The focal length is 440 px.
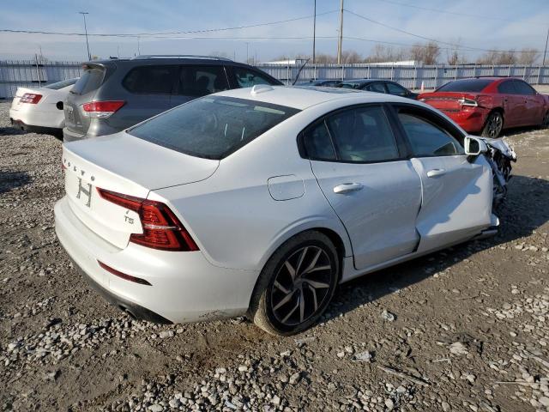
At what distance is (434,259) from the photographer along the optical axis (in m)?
4.20

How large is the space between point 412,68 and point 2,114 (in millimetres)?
28855

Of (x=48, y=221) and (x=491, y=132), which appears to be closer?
(x=48, y=221)

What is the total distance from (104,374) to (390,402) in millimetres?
1615

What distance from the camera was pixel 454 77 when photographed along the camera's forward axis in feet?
117

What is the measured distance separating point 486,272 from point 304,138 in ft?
7.42

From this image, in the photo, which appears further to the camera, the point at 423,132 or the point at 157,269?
the point at 423,132

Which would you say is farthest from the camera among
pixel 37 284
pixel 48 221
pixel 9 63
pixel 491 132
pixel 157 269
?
pixel 9 63

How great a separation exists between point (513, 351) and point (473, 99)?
7850 millimetres

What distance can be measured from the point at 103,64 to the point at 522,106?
955 cm

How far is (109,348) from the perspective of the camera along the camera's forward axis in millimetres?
2760

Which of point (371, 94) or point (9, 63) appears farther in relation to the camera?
point (9, 63)

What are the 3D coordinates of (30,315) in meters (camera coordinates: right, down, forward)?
(-1.70, 0.76, 3.08)

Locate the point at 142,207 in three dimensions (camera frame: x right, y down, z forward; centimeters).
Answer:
(-67, 1, 225)

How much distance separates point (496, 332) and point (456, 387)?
29.1 inches

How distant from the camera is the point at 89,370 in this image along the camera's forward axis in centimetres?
256

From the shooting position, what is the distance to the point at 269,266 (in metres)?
2.61

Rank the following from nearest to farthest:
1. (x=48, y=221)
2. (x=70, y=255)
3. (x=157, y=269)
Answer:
(x=157, y=269)
(x=70, y=255)
(x=48, y=221)

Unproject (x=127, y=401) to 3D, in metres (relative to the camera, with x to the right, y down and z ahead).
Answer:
(-0.78, 1.03, 2.34)

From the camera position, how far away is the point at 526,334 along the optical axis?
9.91 feet

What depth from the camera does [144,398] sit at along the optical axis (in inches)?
92.8

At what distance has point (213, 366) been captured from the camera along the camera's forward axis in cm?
263

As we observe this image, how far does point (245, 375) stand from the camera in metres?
2.55
